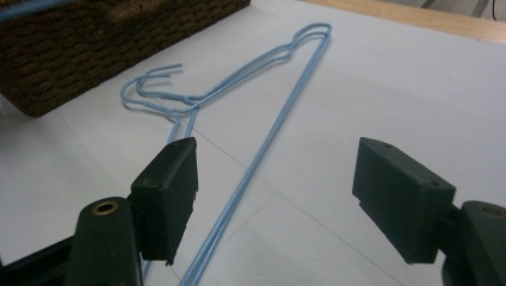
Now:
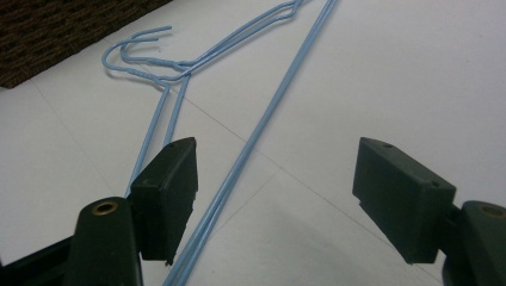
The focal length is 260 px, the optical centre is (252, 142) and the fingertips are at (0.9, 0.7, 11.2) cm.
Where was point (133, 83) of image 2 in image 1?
[147, 114]
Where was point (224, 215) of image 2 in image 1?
[228, 232]
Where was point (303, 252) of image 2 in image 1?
[295, 264]
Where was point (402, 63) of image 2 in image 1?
[385, 100]
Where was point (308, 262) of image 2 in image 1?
[299, 274]
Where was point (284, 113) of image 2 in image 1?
[281, 143]
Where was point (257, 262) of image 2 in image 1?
[255, 274]
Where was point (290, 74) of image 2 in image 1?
[287, 108]
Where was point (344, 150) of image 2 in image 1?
[335, 175]
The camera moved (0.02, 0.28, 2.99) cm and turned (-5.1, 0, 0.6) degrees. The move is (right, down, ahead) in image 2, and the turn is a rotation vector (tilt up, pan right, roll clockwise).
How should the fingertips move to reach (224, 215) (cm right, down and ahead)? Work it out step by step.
Match in image 1: (228, 232)
Lens distortion: small
With the camera's turn undone = (228, 232) rotated by (5.1, 0, -0.6) degrees = (229, 207)
Parallax in y = 207 - 215 = -8 px, too small to triangulate
Depth ≈ 16.3 cm
Right of the camera = (x - centre x) · depth / focal length = (224 - 252) · 16.3 / 260 = -1.8 cm
Down from the camera = (y - centre y) · depth / focal length = (215 - 142) · 16.3 / 260 = 4.6 cm
Offset = (right, down, depth) - fingertips = (-1.8, 4.6, 16.3) - (0.9, 0.7, 11.2) = (-2.7, 3.9, 5.1) cm
Is that point where the fingertips would close? no
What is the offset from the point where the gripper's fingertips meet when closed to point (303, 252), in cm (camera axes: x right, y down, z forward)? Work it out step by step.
Match in image 1: (295, 264)
Lens distortion: small, but the shift is too small to rely on once the turn is undone
Depth ≈ 14.3 cm
Right of the camera = (x - centre x) · depth / focal length = (303 - 252) · 14.3 / 260 = 2.8 cm
Down from the camera = (y - centre y) · depth / focal length = (252 - 142) · 14.3 / 260 = 6.0 cm
Offset = (right, down, depth) - fingertips = (2.8, 6.0, 14.3) - (0.9, 0.7, 11.2) = (1.9, 5.3, 3.1) cm
Is that point where the fingertips would close? no
